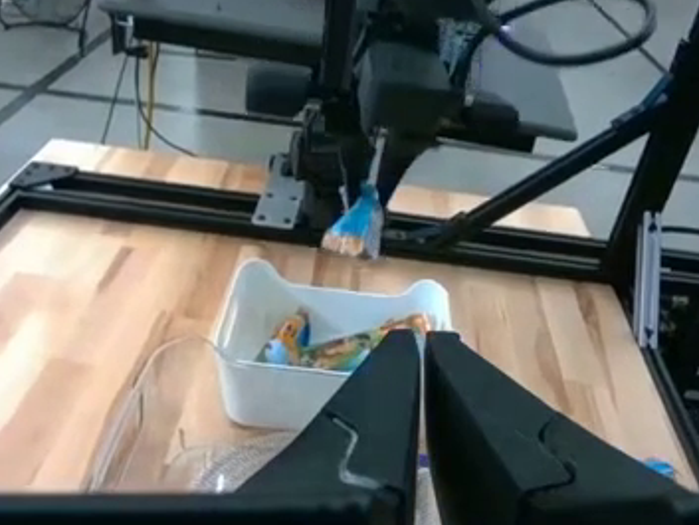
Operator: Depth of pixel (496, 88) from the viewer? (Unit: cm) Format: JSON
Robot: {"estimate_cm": 106.0}
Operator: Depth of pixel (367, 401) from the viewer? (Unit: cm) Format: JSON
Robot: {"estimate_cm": 7.8}
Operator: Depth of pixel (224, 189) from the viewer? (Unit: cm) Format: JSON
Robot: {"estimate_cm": 83.1}
